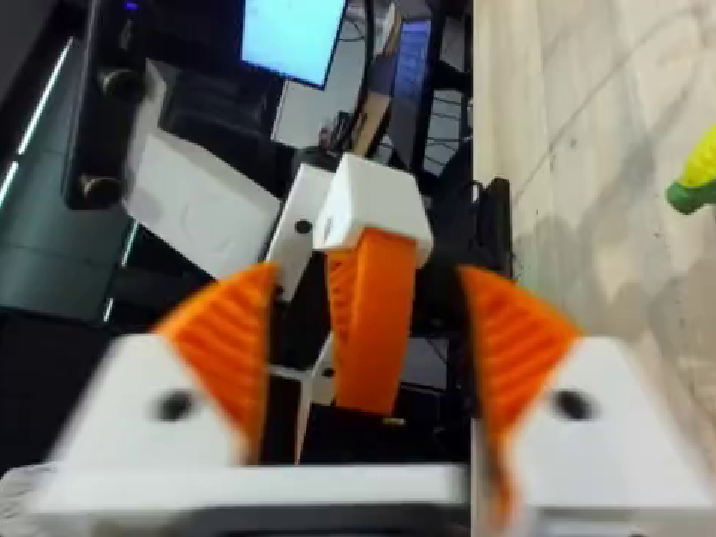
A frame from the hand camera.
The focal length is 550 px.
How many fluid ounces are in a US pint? There are 16 US fluid ounces in a US pint.
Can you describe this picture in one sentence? A gripper with orange ribbed fingers and white mounts is seen up close in a cluttered workspace, with a similar orange and white piece ahead of it, dark equipment and a lit screen behind, and a pale wooden surface on the right.
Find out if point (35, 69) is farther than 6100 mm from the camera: no
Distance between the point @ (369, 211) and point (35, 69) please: I'd say 2888 mm.
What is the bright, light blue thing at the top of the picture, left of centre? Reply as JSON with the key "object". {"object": "screen"}
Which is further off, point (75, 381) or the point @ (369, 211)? My answer is point (75, 381).
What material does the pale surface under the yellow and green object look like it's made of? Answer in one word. Wood
